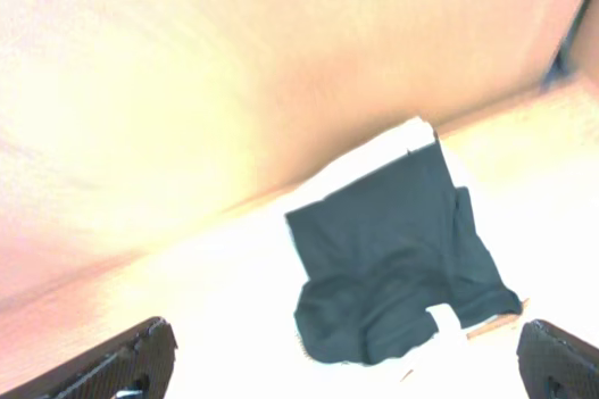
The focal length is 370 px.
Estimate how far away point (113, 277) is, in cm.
60.5
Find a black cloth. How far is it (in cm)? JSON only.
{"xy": [396, 256], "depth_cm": 42.2}
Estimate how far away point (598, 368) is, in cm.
6.6
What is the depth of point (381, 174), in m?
0.46
